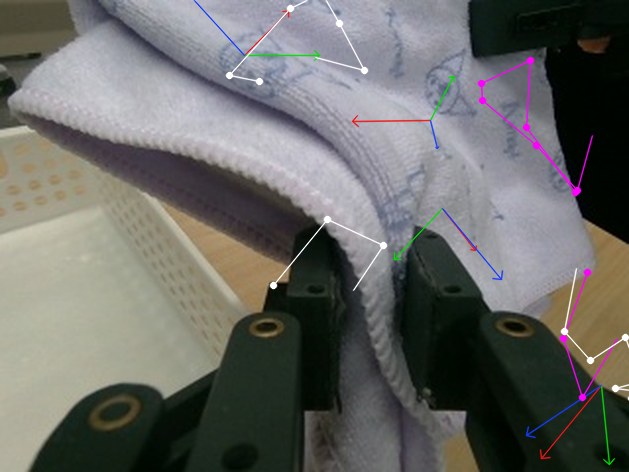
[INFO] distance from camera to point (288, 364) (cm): 6.1
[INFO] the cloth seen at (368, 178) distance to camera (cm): 8.8
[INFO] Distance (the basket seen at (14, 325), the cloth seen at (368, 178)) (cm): 30.7
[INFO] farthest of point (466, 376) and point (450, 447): point (450, 447)
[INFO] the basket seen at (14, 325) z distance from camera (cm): 29.3
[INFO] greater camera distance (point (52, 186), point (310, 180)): point (52, 186)
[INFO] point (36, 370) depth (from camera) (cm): 27.3
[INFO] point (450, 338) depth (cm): 7.6
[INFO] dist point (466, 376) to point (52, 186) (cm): 37.7
